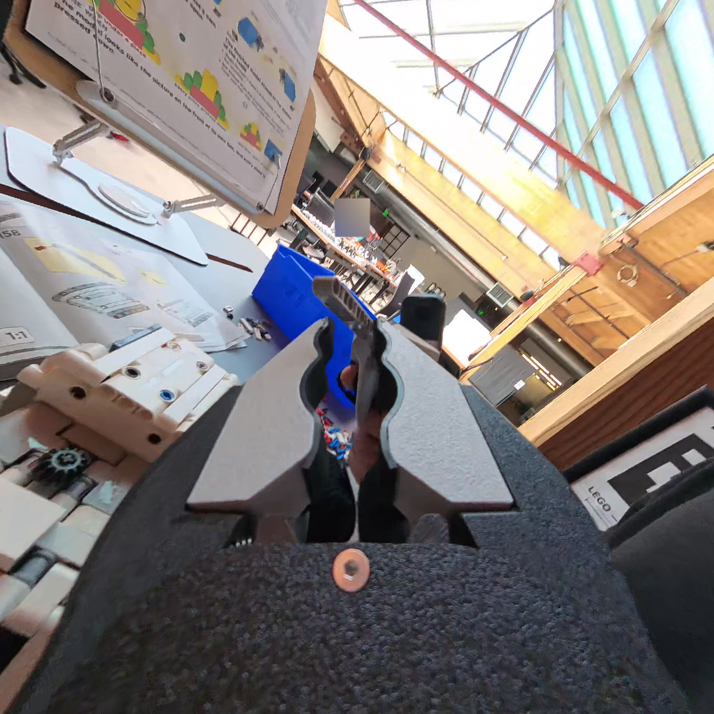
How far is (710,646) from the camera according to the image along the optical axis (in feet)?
0.545

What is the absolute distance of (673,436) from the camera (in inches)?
20.36

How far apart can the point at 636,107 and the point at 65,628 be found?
6507 millimetres

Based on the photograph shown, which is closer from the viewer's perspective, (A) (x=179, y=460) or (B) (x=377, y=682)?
(B) (x=377, y=682)

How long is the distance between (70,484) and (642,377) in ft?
2.964

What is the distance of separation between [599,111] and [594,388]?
239.88 inches

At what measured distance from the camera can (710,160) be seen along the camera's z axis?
274.8cm

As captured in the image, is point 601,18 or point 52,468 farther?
point 601,18

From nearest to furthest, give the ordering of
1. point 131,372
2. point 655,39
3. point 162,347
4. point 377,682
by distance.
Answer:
point 377,682 < point 131,372 < point 162,347 < point 655,39

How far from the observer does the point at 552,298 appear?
473.0cm

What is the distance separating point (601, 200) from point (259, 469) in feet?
21.366

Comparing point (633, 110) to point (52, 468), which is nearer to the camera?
point (52, 468)

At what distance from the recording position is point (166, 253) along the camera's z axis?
436mm

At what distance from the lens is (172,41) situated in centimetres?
32.6

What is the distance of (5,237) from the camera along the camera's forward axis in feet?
0.795

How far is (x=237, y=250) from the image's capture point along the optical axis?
2.179 feet

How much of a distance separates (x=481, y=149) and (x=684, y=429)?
5.723 metres

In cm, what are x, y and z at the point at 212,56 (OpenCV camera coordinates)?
(-17.1, -35.3, 36.0)

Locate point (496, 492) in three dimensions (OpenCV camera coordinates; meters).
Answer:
(0.030, 0.029, 0.066)

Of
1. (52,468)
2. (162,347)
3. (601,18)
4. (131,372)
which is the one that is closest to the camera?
(52,468)

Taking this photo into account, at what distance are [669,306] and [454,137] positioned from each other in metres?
3.963

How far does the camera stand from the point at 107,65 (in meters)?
0.288

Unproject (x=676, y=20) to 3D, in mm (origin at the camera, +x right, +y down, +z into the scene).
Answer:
(3384, -3564, 3264)
